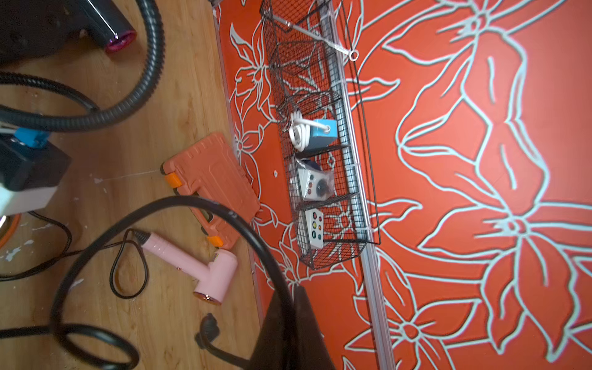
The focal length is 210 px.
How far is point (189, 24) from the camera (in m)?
0.58
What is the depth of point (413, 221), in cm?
46.0
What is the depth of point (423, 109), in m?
0.43
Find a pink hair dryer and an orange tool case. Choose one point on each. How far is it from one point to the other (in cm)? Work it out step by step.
Pink hair dryer: at (214, 275), depth ≈ 45.8 cm
Orange tool case: at (204, 171), depth ≈ 49.0 cm
Gap in the image plane ≈ 21.8 cm
Depth gap = 49.0 − 45.8 = 3.2 cm
Total distance = √(gap in the image plane² + depth gap²) = √(21.8² + 3.2²) = 22.0 cm
